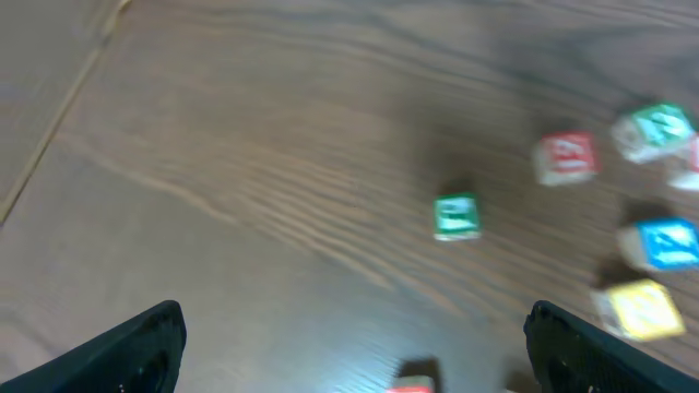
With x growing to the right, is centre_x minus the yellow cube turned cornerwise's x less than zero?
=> yes
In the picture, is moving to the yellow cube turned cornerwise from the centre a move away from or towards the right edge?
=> towards
